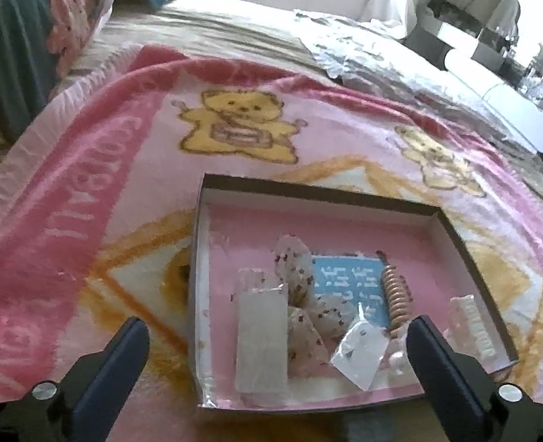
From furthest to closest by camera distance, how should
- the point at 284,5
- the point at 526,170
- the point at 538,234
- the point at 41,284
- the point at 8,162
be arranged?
1. the point at 284,5
2. the point at 526,170
3. the point at 538,234
4. the point at 8,162
5. the point at 41,284

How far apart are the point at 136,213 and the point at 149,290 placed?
9.2 centimetres

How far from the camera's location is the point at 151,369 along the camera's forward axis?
219 mm

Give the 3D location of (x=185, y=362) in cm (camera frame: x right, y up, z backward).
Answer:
(-6.4, -10.3, -23.1)

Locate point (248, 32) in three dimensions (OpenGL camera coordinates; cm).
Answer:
(-7.0, 56.1, -91.0)

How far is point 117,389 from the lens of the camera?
0.082 meters

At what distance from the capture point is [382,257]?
1.182ft

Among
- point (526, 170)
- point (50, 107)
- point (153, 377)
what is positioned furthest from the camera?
point (526, 170)

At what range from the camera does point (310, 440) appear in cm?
20.4

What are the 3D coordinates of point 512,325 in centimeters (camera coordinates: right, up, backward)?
(30.3, -12.9, -33.7)

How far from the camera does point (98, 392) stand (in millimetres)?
71

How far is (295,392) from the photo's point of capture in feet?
0.749

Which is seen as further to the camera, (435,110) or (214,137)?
(435,110)

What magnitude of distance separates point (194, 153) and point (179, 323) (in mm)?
229

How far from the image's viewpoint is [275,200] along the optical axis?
36.3cm

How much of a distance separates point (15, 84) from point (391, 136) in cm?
60.8

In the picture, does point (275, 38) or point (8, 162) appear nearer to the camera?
point (8, 162)

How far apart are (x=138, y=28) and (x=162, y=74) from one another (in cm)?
42.9

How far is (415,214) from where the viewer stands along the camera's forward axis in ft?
1.338

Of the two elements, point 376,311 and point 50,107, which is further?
point 50,107

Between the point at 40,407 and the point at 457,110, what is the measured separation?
1034 mm

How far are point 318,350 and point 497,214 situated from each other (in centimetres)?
48.3

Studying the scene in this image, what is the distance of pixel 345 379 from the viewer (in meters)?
0.233
